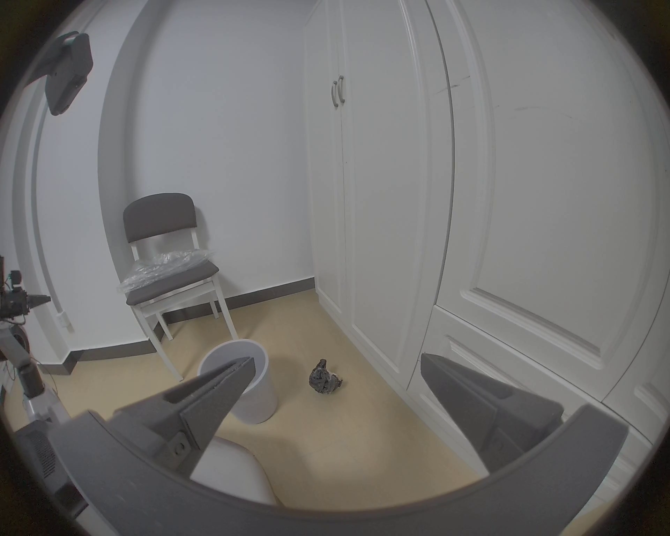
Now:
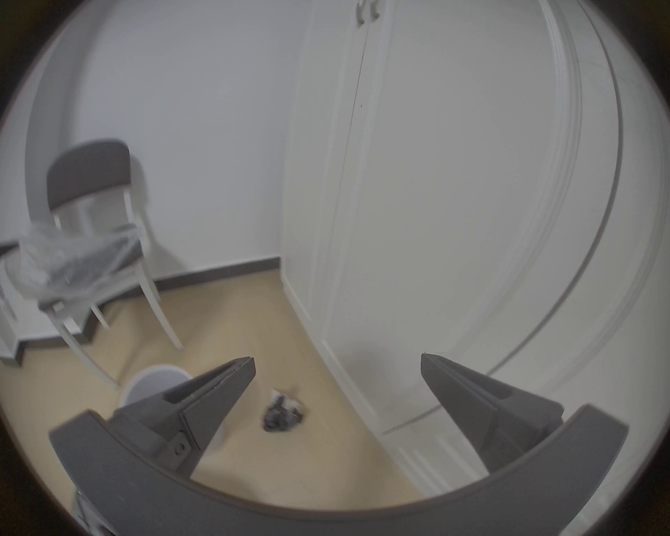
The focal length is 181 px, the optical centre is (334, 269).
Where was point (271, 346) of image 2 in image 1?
[313, 340]
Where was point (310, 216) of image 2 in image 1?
[332, 235]
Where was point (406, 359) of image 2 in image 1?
[401, 302]
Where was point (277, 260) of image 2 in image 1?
[313, 279]
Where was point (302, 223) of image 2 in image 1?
[327, 241]
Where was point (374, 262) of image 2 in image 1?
[370, 248]
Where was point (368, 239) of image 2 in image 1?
[365, 235]
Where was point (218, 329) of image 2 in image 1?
[270, 332]
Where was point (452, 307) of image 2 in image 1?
[409, 254]
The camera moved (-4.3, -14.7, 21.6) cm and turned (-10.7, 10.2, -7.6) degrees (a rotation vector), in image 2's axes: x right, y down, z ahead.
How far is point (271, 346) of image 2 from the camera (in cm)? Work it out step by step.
Same point in image 1: (313, 340)
Lens distortion: too large to triangulate
Depth by eye ≈ 67.6 cm
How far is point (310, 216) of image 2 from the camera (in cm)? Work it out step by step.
Same point in image 1: (332, 235)
Lens distortion: small
With the camera's turn undone = (332, 235) rotated by (10.7, -10.2, 7.6) degrees = (306, 195)
Shift in y = 195 − 216 = -21 px
Pixels from centre = 195 − 269 = -74 px
Depth = (focal length × move down − pixels from centre × move ahead) ÷ shift = (181 × (-14.7) − (-74) × 21.6) ÷ (-21) = (-2660.7 − (-1598.4)) ÷ (-21) = -1062.3 ÷ (-21) = 50.6 cm
